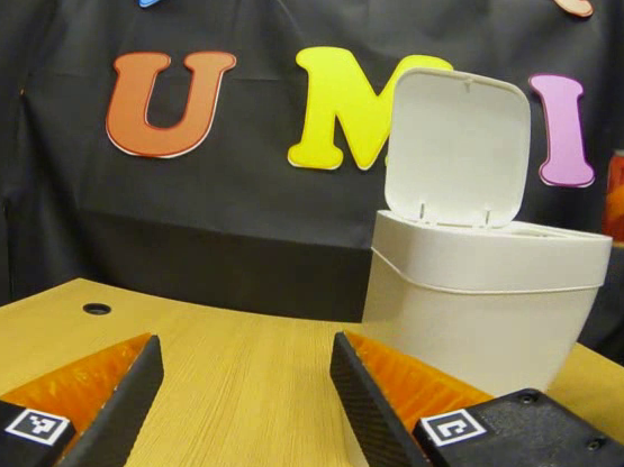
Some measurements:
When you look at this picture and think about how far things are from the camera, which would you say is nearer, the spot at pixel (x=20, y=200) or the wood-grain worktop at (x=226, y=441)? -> The wood-grain worktop at (x=226, y=441)
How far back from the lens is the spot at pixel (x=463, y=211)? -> 37.4 centimeters
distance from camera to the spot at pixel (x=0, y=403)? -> 6.1 centimeters
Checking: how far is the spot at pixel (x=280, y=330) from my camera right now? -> 60.5 centimeters
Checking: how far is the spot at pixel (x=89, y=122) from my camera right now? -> 63.6 centimeters
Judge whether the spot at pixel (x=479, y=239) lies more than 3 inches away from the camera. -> Yes
